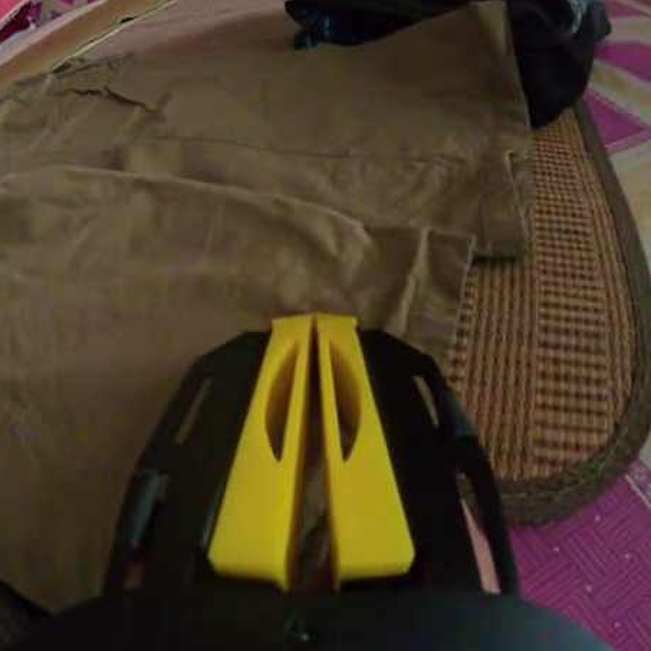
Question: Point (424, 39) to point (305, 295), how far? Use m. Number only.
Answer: 0.305

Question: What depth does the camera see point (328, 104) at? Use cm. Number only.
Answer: 36.6

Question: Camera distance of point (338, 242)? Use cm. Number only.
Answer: 25.9

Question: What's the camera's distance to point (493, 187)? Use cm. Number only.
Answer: 27.0

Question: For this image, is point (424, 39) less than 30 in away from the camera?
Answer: Yes.

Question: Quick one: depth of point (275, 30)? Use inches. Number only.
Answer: 20.9

